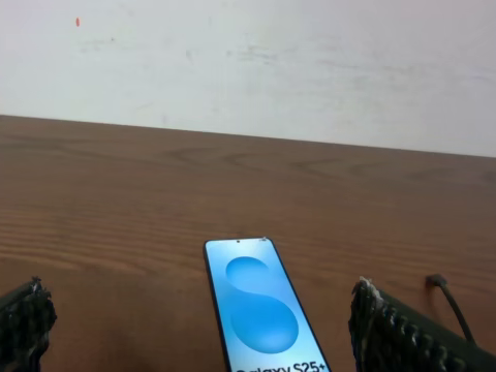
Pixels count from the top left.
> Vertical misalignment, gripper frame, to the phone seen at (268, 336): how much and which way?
Down 5.9 inches
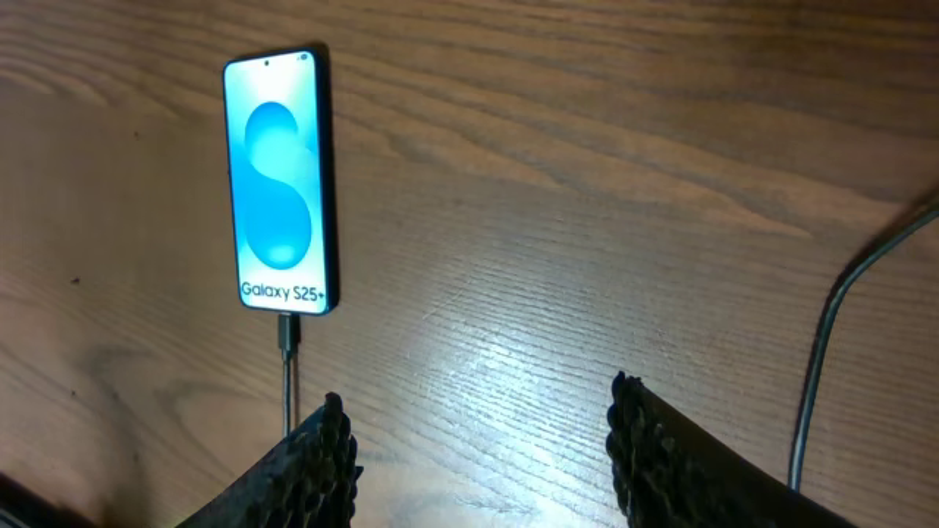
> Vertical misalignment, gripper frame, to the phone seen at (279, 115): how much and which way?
Up 1.3 inches
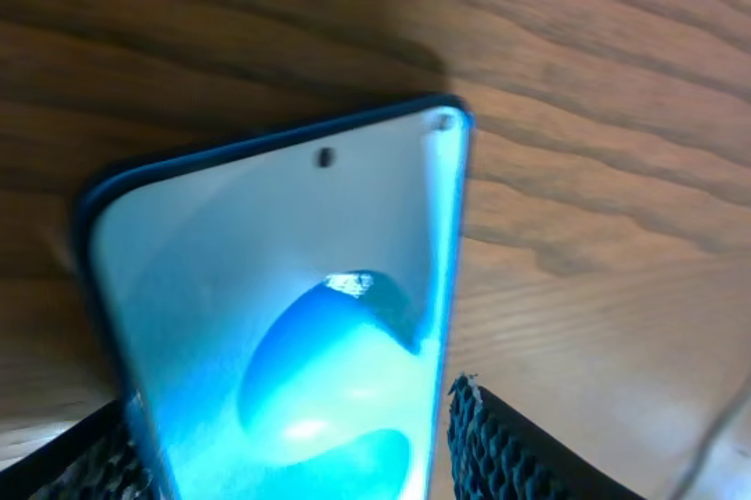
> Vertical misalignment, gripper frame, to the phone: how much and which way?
Up 1.6 inches
